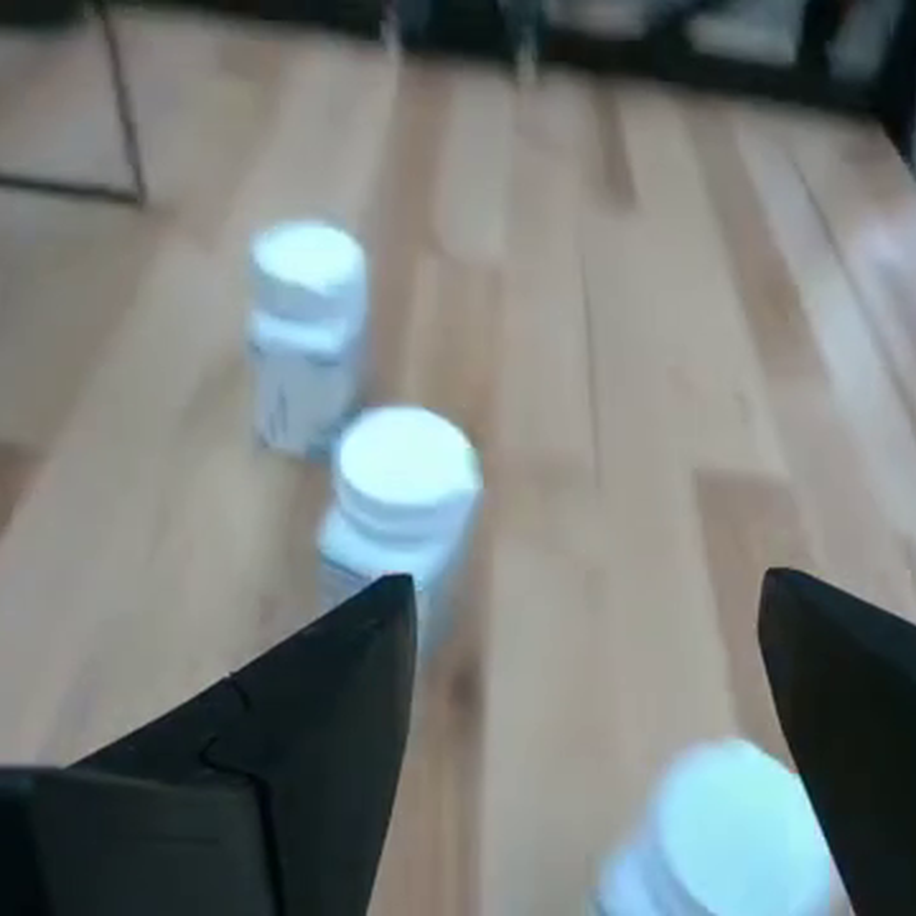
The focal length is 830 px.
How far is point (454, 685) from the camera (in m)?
0.279
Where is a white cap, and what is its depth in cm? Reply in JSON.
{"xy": [309, 263], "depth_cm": 29.1}
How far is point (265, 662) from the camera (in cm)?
7.8
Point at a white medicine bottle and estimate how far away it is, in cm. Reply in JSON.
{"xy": [398, 520], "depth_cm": 22.5}
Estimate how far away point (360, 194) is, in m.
0.492
